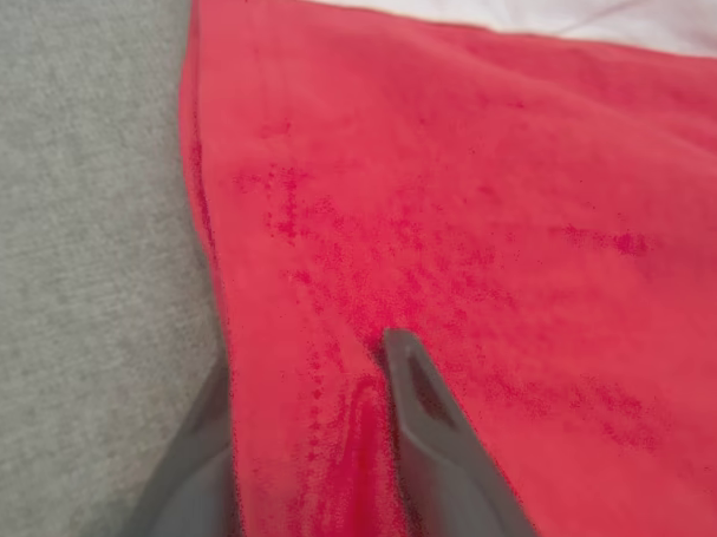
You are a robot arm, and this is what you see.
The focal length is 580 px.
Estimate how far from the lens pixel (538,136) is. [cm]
13.0 cm.

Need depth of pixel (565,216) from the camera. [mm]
122 mm.

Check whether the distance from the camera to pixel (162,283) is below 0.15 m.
Yep.

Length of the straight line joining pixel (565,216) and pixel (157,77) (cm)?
9.2 cm.

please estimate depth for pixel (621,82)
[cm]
15.2 cm.

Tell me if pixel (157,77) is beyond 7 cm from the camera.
Yep.

